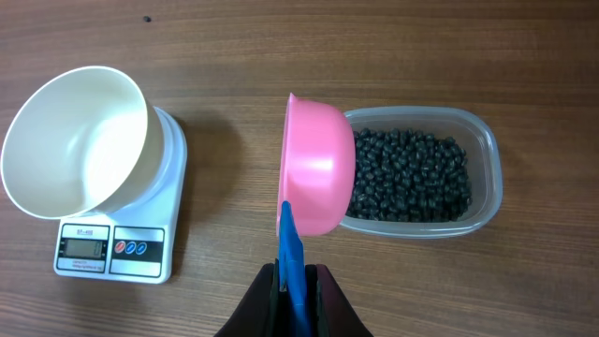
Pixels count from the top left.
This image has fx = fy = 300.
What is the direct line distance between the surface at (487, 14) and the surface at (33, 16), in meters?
0.718
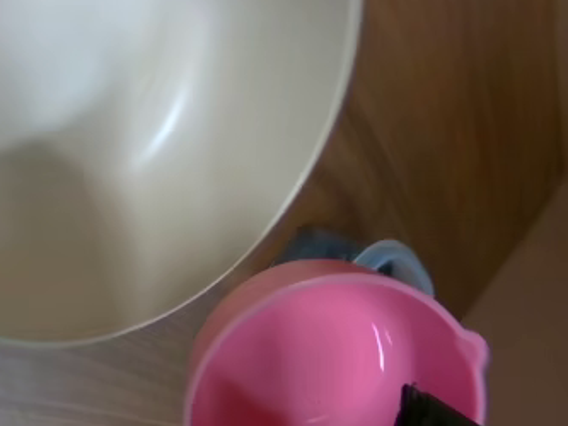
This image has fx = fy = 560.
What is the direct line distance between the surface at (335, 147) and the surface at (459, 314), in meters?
0.507
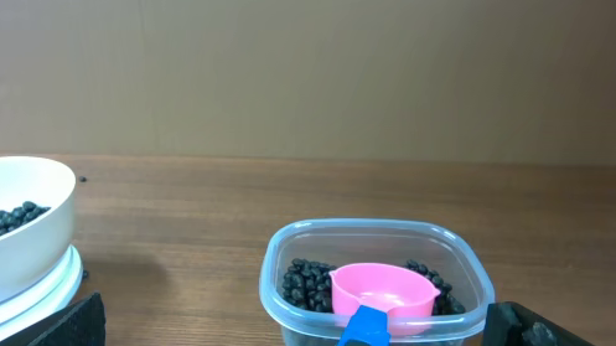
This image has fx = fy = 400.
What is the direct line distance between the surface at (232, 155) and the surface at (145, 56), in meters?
0.193
